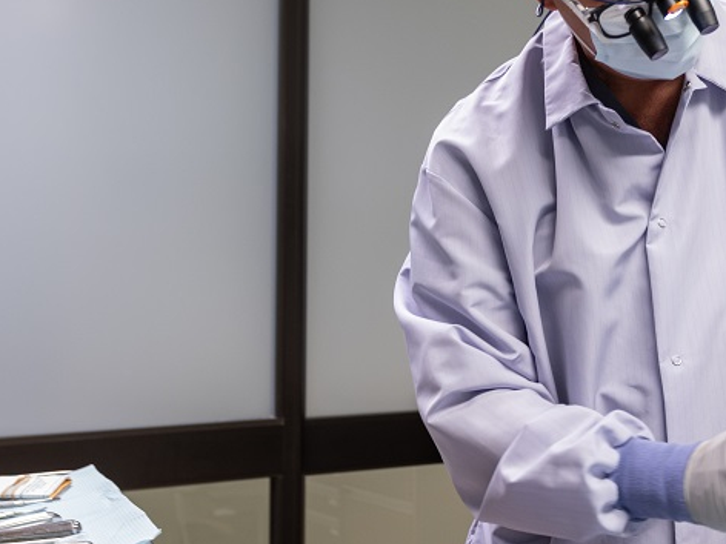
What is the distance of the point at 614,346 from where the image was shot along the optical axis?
4.81ft

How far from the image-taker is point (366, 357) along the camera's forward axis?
3382 millimetres

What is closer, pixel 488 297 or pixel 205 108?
pixel 488 297

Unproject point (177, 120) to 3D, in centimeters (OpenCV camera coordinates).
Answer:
(-40, -34, 314)

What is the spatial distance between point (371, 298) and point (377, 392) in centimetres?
23

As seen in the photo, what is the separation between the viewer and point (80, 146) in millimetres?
3054

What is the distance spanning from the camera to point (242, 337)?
3.23m

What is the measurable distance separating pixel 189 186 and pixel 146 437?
0.56 meters

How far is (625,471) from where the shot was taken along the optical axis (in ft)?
4.20

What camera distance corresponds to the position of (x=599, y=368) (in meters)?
1.47

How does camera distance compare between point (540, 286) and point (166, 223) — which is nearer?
point (540, 286)

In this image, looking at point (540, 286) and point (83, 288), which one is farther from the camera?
point (83, 288)

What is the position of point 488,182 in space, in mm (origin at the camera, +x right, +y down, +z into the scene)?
(138, -99, 1517)

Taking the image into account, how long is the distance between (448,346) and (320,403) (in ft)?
6.24

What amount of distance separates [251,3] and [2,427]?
1.07 meters

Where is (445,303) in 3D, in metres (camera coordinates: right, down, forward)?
(0.09, 0.03, 1.52)

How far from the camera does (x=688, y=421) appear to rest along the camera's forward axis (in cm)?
143

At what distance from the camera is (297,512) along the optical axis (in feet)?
10.6

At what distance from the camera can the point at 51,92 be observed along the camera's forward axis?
302 centimetres

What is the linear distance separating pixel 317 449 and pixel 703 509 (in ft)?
6.94

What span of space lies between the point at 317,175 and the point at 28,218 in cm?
66
